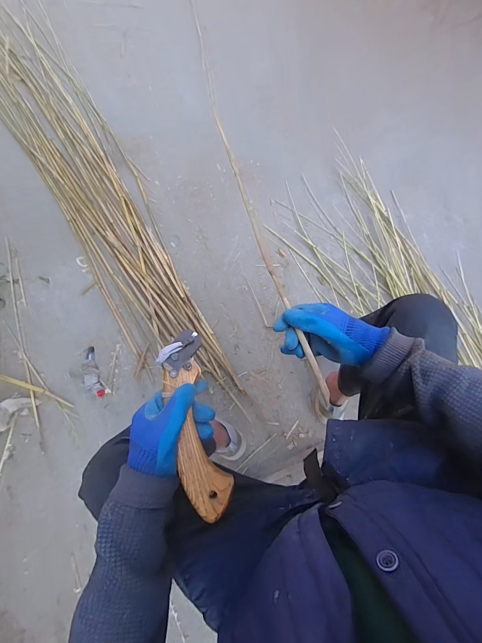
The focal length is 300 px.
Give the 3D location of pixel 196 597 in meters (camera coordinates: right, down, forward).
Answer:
(-0.060, 0.373, 0.406)

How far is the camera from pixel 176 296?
38.30 inches

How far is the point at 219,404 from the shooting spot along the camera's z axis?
896mm

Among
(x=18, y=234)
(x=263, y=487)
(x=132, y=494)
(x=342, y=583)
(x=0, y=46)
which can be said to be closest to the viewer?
(x=342, y=583)

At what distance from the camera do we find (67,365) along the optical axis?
937 mm

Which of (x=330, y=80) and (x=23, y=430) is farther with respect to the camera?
(x=330, y=80)

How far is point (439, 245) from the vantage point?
1.031 metres

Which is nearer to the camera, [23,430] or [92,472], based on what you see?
[92,472]

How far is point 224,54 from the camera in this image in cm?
143.4

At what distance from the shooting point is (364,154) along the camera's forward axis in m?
1.313

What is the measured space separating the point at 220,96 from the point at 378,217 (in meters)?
0.957

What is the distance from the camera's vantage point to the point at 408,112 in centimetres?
132.5

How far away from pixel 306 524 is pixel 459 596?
137 millimetres

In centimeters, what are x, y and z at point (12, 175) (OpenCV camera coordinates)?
(-92.4, -59.1, 121.3)

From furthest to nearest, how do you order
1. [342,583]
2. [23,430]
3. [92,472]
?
[23,430]
[92,472]
[342,583]

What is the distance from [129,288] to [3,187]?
2.401 ft

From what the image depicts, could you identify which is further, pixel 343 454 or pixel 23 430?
pixel 23 430

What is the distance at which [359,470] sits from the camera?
431 millimetres

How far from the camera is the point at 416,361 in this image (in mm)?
372

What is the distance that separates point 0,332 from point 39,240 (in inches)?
13.67

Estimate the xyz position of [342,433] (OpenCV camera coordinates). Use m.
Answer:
(0.156, 0.172, 0.463)

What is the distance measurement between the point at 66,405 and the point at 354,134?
5.179 ft

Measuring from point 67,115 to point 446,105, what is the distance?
160.2 cm
